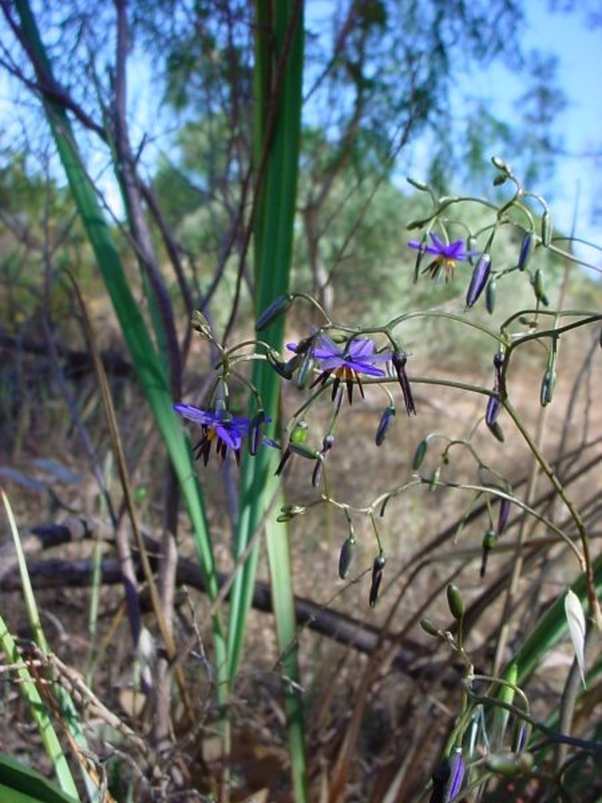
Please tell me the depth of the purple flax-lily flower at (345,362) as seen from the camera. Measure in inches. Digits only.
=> 9.6
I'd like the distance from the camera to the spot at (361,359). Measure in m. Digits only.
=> 0.248
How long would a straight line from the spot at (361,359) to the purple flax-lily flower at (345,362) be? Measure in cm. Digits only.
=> 0.4
